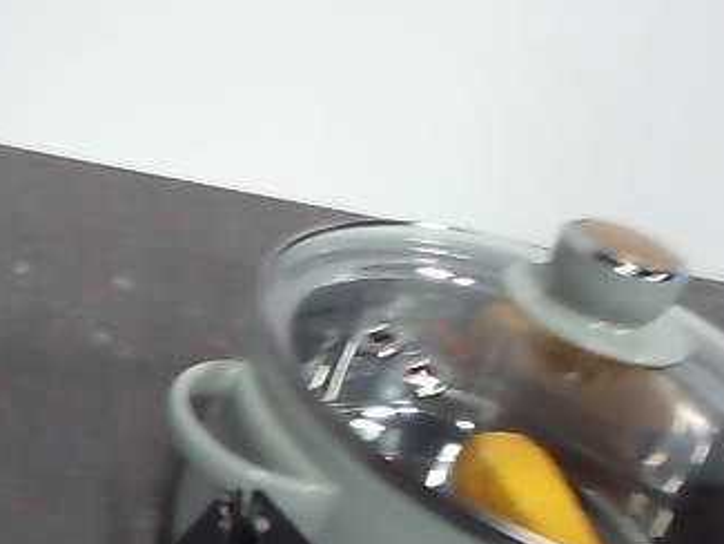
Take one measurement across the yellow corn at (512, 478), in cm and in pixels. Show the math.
Actual size ≈ 5.7 cm
Opposite edges: (460, 454), (587, 514)
Apparent size = √((587 - 460)² + (514 - 454)²) = 140 px
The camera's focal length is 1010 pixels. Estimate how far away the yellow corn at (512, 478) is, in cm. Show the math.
Depth = focal length · actual size / apparent size = 1010 · 5.7 / 140 = 41.1 cm
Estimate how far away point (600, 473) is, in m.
0.462
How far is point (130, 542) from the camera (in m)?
0.445
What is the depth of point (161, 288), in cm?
65.9
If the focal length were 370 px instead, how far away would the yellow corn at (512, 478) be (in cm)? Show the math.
Depth = focal length · actual size / apparent size = 370 · 5.7 / 140 = 15.1 cm
